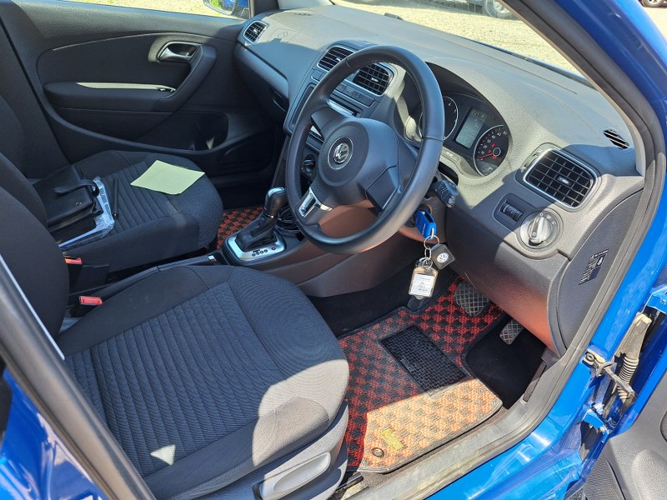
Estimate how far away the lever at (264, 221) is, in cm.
124.1
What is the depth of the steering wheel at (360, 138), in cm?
83.5
